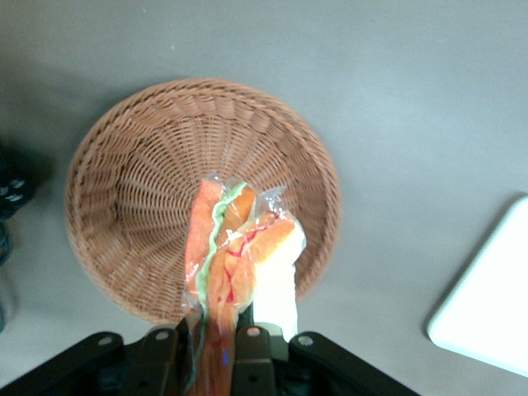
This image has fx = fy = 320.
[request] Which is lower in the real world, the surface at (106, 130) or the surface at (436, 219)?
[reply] The surface at (436, 219).
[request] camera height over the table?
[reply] 0.377 metres.
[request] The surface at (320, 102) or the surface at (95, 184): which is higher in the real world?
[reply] The surface at (95, 184).
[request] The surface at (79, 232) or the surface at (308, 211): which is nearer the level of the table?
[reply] The surface at (308, 211).
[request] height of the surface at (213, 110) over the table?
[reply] 0.023 metres.
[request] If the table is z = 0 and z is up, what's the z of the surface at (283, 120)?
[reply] 0.056 metres.
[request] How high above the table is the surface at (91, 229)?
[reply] 0.040 metres.
